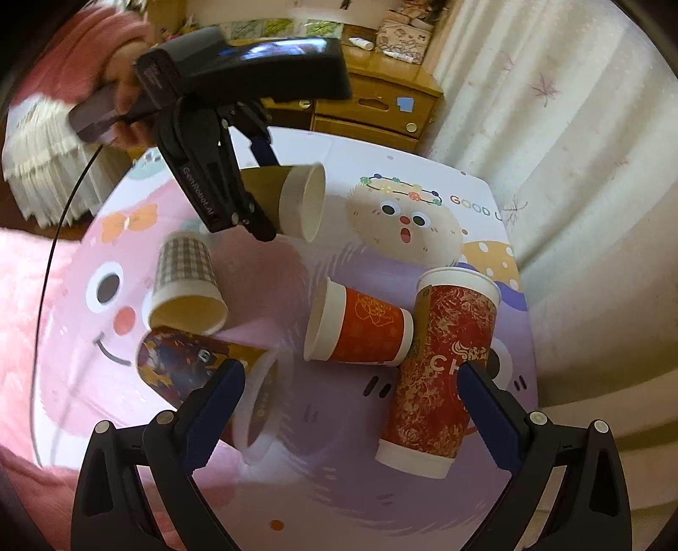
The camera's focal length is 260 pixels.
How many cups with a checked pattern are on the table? Just one
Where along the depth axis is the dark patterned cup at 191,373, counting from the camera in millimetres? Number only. 153
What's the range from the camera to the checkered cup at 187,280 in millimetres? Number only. 195
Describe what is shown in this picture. Several patterned paper cups lie on a table covered with cartoon faces, while a person in pink uses a black hand-held gripper to hold one of the cups, with a wooden cabinet and a pale curtain behind.
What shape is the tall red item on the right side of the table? It is a long, roughly cylindrical shape.
